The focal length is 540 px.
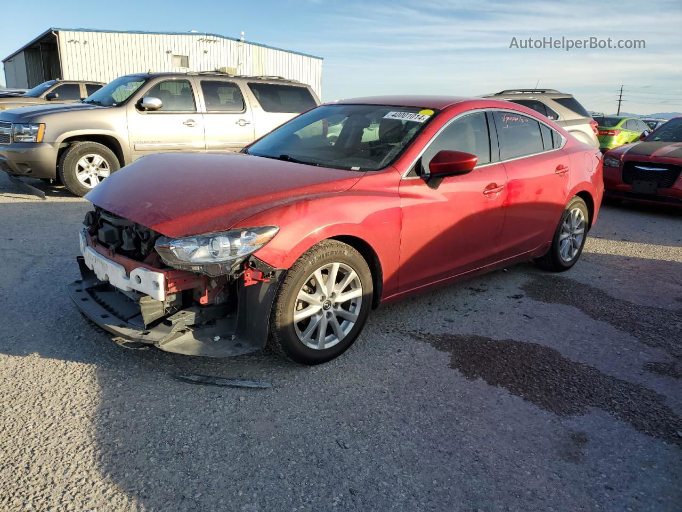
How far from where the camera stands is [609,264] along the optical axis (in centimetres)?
593

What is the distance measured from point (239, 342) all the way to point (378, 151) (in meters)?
1.70

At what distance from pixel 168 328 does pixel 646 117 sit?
3341 centimetres

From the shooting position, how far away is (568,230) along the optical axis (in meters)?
5.42

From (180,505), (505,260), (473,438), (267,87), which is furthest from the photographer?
(267,87)

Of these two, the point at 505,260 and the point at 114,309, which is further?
the point at 505,260

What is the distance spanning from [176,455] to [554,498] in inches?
67.2

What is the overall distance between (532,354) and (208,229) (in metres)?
2.33

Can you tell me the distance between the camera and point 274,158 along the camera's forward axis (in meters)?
4.12

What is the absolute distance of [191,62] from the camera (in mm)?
28031

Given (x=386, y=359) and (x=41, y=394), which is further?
(x=386, y=359)

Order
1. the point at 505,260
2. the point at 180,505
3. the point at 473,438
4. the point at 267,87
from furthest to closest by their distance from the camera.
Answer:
the point at 267,87
the point at 505,260
the point at 473,438
the point at 180,505

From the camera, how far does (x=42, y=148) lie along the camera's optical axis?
743 centimetres

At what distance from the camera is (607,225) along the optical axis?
795 centimetres

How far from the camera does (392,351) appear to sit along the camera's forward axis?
3635mm

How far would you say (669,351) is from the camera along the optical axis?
151 inches

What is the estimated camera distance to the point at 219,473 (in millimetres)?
2402

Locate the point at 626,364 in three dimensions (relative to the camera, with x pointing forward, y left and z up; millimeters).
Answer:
(3615, -1910, -725)

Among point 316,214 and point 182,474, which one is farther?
point 316,214

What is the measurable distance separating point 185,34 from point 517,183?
27.0 meters

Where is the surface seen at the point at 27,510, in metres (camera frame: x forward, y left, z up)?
(2.14, 1.24, -1.01)

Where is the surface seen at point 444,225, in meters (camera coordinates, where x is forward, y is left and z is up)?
(3.90, -0.74, 0.22)

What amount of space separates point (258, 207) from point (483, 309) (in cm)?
229
